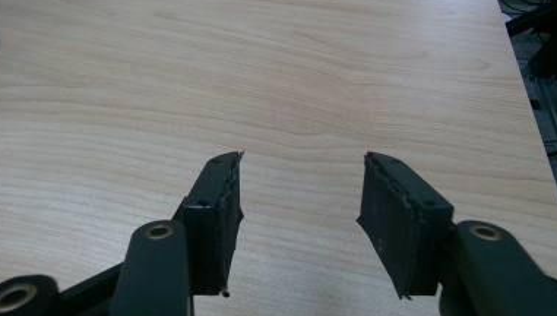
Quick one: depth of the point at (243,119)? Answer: 0.191 metres.
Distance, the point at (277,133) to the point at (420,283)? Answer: 0.122 metres.
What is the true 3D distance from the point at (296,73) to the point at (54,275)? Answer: 0.172 metres.
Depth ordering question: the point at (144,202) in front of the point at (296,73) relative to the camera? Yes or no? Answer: Yes.
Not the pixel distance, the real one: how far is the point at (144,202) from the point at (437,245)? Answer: 0.135 metres.
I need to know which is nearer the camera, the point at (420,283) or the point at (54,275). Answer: The point at (420,283).
